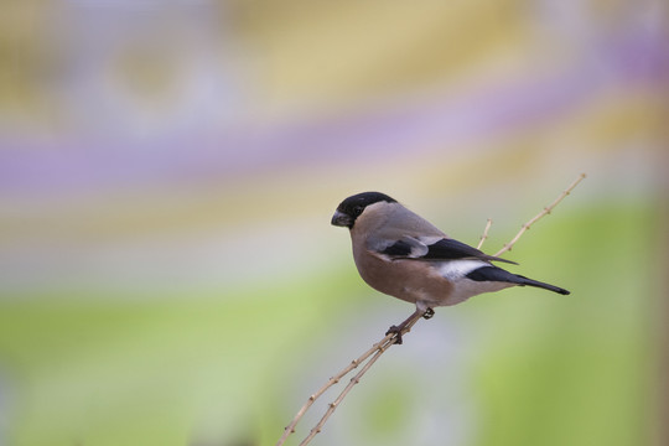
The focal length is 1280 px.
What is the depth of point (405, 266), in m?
0.774
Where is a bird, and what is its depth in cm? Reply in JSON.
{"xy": [418, 257], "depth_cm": 78.2}
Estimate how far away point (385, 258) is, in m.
0.773
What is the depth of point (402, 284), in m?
0.766
